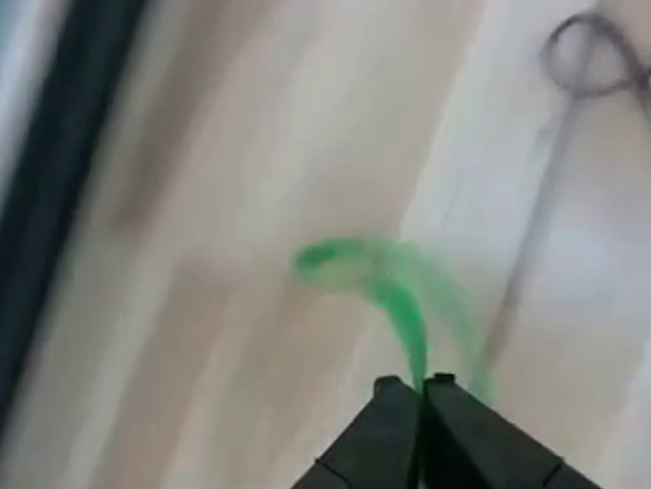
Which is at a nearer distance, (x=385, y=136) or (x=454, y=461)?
(x=454, y=461)

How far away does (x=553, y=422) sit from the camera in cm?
20.2

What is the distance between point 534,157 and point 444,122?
0.029 m

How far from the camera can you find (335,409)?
0.205 m

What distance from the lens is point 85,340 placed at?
0.208m

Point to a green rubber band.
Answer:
(385, 294)

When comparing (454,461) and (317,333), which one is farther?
(317,333)

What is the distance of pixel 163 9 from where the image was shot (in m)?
0.205

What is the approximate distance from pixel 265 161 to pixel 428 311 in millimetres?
67

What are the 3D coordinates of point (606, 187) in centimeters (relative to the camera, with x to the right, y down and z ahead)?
(8.6, -1.7, 20.0)

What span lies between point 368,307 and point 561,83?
0.089 meters

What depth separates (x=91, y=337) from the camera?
8.19 inches

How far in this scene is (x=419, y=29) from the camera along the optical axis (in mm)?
202

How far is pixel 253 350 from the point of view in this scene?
20.6 centimetres

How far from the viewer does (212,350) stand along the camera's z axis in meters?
0.206

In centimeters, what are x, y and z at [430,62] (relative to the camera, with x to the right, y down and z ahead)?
(3.2, -5.4, 20.2)

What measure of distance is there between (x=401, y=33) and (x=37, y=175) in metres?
0.114

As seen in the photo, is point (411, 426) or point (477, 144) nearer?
point (411, 426)
